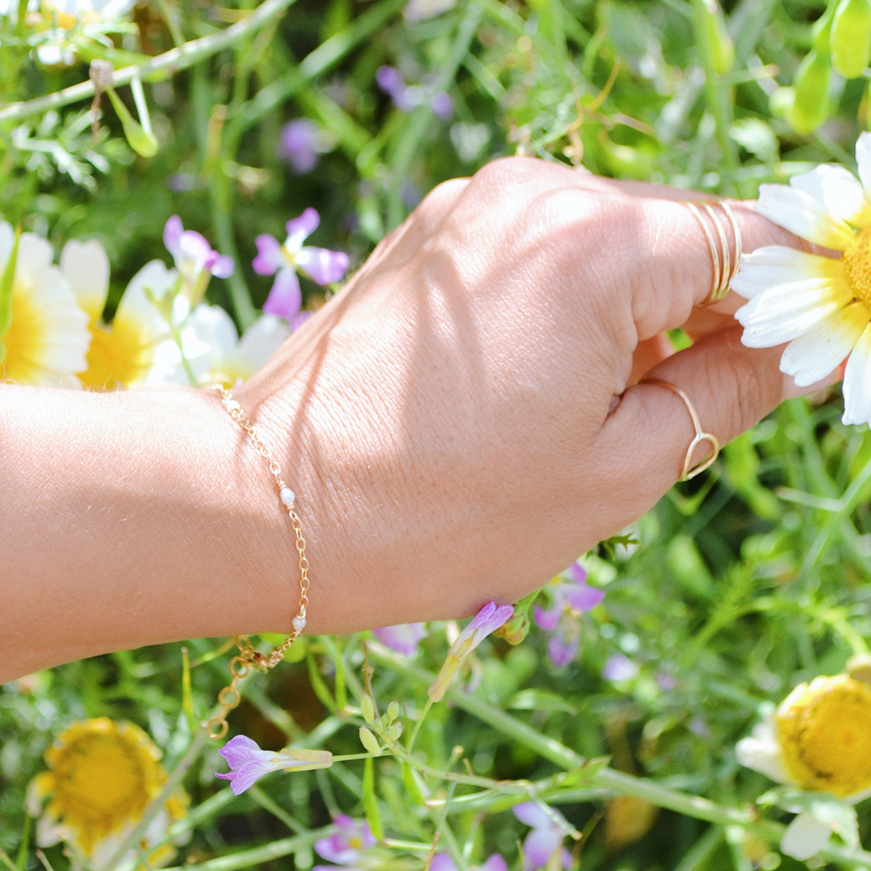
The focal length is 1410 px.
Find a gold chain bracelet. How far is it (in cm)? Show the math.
Pixel: (298, 622)
Endpoints: (222, 737), (238, 402)
Apparent size = sqrt((238 - 222)^2 + (737 - 402)^2) = 335 px
Physical size: about 7.1 cm
Distance = focal length * physical size / apparent size = 1410 * 7.1 / 335 = 29.9 cm
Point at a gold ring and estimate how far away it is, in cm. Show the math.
Pixel: (721, 249)
Endpoints: (712, 199), (724, 297)
Apparent size = sqrt((724 - 712)^2 + (297 - 199)^2) = 99 px
Physical size: about 2.0 cm
Distance = focal length * physical size / apparent size = 1410 * 2.0 / 99 = 28.5 cm
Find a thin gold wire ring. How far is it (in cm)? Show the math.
Pixel: (696, 438)
Endpoints: (669, 381), (704, 469)
Apparent size = sqrt((704 - 669)^2 + (469 - 381)^2) = 95 px
Physical size: about 2.0 cm
Distance = focal length * physical size / apparent size = 1410 * 2.0 / 95 = 29.7 cm
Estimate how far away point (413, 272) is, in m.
0.307
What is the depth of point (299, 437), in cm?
29.3
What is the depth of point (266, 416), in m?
0.298
